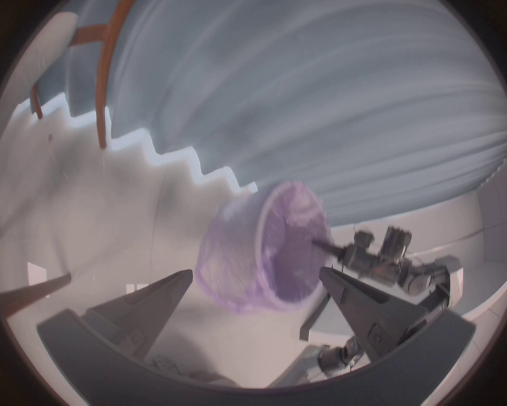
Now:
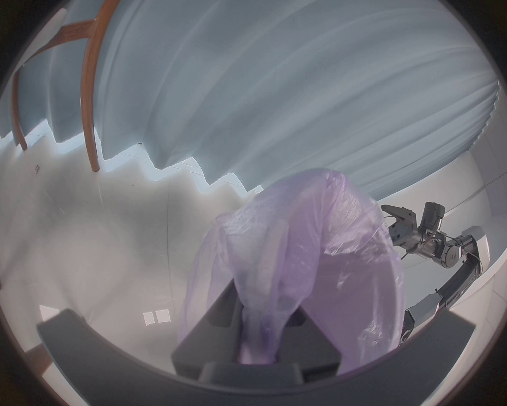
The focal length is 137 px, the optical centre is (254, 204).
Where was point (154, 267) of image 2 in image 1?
[140, 240]
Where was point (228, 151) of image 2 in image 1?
[224, 148]
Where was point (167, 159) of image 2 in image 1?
[168, 147]
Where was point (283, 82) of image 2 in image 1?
[283, 93]
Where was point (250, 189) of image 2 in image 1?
[243, 185]
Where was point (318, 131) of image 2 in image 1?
[315, 143]
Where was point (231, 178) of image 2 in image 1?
[227, 172]
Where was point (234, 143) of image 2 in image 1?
[231, 142]
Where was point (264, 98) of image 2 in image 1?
[263, 105]
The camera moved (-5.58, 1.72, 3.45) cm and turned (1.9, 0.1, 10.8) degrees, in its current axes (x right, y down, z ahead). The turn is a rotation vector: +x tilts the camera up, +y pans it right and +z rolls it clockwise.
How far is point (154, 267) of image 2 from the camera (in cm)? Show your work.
Match in image 1: (140, 240)
Lens distortion: too large to triangulate
Estimated depth ≈ 31.6 cm
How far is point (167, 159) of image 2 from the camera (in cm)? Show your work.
Match in image 1: (168, 147)
Lens distortion: too large to triangulate
Estimated depth ≈ 36.6 cm
